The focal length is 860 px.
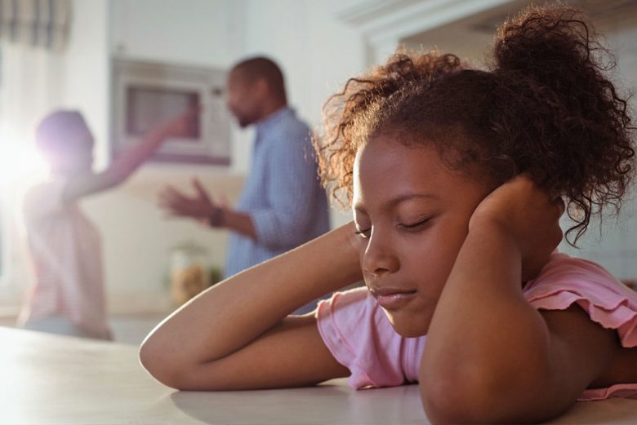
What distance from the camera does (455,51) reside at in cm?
303

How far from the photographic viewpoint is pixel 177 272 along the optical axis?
4.06 m

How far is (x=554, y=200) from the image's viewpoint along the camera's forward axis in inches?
29.2

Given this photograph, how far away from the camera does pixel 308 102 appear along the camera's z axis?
3715mm

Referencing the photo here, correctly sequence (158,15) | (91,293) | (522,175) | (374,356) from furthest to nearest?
(158,15) > (91,293) > (374,356) > (522,175)

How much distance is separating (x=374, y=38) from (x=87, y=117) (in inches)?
61.3

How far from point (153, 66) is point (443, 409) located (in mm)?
3503

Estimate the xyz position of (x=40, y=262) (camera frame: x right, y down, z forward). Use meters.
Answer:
(-0.84, 0.15, 2.57)

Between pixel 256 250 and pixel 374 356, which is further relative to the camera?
pixel 256 250

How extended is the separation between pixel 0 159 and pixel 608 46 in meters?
3.41

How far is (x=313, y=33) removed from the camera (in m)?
3.63

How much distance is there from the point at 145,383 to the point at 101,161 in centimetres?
301

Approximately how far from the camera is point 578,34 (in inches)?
32.6

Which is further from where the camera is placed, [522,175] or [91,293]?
[91,293]

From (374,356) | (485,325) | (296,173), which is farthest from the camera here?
(296,173)

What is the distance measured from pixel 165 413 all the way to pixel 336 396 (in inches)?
7.3

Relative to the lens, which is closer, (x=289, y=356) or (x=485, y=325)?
(x=485, y=325)

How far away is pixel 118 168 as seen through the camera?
2.71 m

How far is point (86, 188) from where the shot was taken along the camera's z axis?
2.60 m

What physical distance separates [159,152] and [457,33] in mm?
1606

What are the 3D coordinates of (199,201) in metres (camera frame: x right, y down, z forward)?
(-0.31, -0.03, 2.24)

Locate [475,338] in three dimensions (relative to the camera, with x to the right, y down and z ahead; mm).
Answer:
(113, 91, 614)

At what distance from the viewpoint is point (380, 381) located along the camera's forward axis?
938 millimetres
